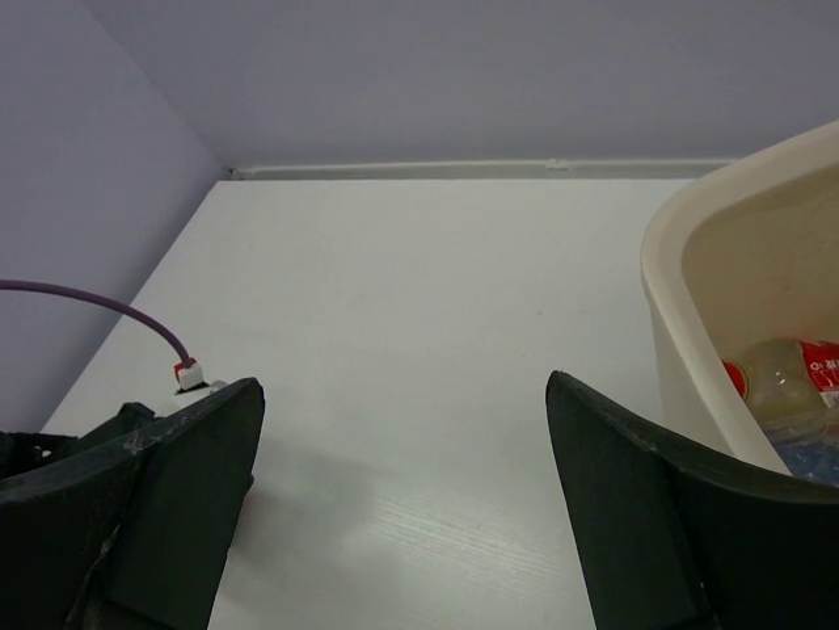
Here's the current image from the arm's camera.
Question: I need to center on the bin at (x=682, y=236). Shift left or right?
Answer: right

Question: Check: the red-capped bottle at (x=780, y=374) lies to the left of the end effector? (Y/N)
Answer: N

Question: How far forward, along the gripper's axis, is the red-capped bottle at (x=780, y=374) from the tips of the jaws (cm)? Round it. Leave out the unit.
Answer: 10

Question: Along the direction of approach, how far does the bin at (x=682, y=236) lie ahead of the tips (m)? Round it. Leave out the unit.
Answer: 0.08

